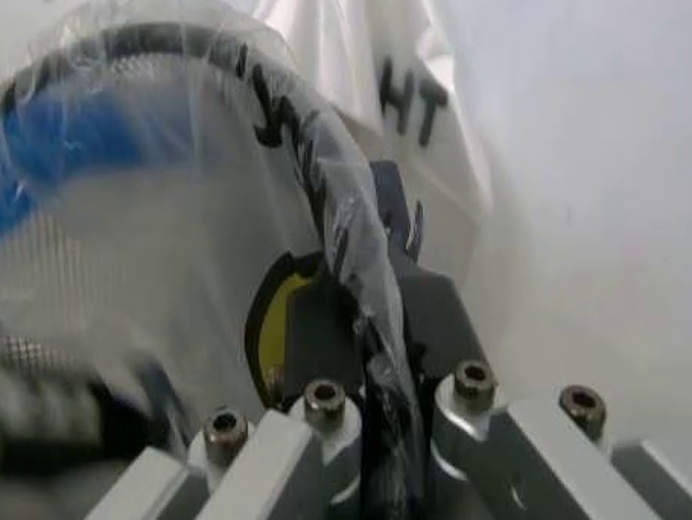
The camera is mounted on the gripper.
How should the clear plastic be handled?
Gently, to avoid tearing it
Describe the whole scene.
A gripper with silver and dark metal parts reaches towards items wrapped in clear plastic, including something black and curved with mesh and a blue patch. Behind it is white plastic marked with dark letters, against a pale background. A dark grey piece with a yellow part beside it sits near the middle.
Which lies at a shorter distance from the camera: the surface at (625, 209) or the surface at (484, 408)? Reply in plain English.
The surface at (484, 408) is the nearer one.
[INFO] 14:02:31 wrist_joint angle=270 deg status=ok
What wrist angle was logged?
270 degrees
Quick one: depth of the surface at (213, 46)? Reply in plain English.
I'd estimate 13.2 cm.
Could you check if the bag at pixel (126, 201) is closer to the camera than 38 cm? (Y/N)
Y
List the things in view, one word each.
Plastic, mesh, letters, screws, gripper
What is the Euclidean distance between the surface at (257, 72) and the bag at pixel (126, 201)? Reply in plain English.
Approximately 7.8 cm.
